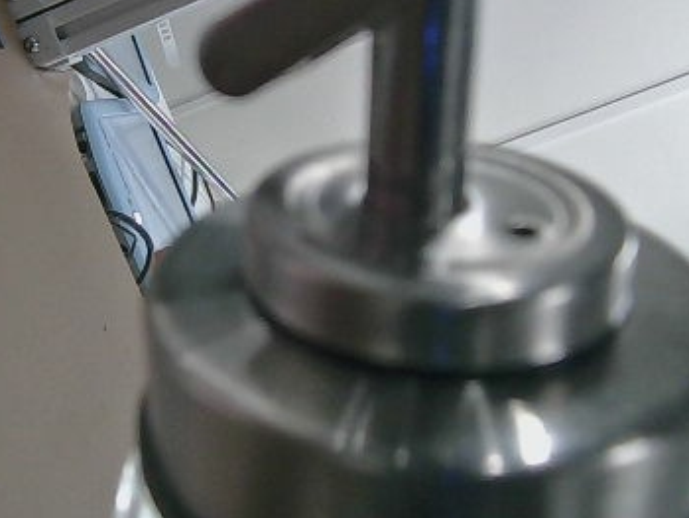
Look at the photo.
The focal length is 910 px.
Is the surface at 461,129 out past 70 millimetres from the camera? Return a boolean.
True
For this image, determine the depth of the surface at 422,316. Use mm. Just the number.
152
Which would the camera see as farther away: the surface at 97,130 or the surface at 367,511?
surface at 97,130
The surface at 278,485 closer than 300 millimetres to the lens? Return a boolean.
True
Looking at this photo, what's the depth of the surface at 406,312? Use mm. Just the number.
152
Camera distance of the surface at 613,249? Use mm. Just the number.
167
